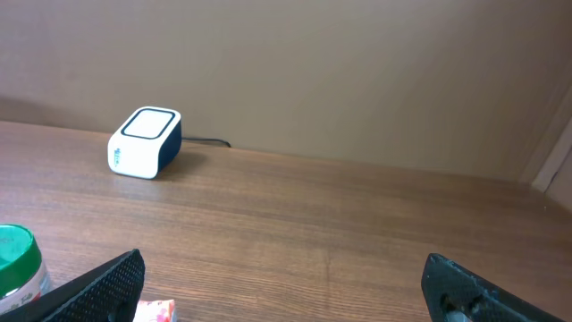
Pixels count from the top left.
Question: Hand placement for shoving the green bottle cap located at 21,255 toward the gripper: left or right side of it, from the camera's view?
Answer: left

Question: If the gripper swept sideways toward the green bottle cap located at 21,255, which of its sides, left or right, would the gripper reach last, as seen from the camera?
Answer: left

